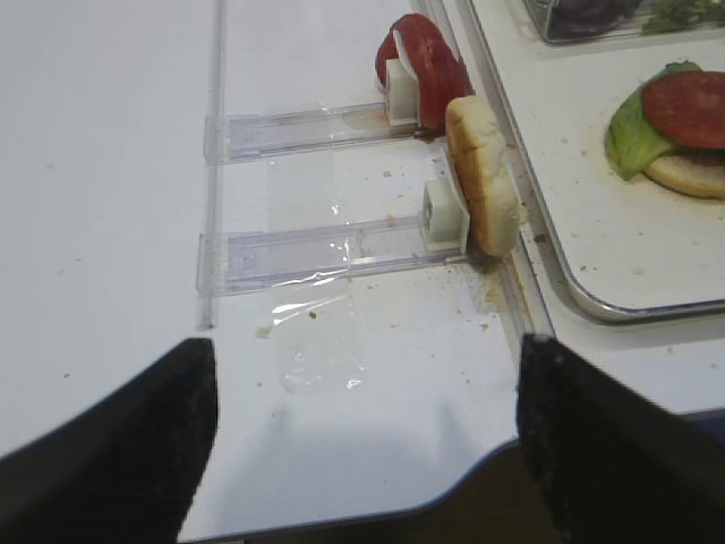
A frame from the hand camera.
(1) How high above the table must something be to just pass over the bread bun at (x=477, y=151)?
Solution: It reaches 9.1 centimeters.
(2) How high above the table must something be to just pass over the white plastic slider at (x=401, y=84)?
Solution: Its top is 5.5 centimeters up.
